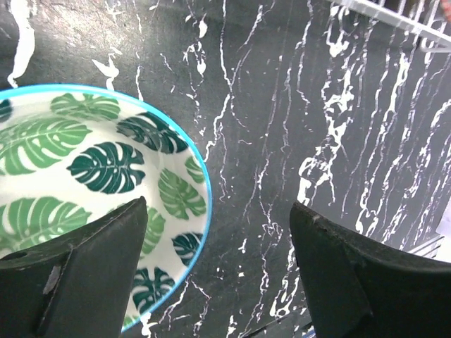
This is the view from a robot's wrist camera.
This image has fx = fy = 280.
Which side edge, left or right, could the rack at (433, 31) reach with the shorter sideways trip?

Right

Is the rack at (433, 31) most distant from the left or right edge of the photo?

Left

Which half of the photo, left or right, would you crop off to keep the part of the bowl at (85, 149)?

Right

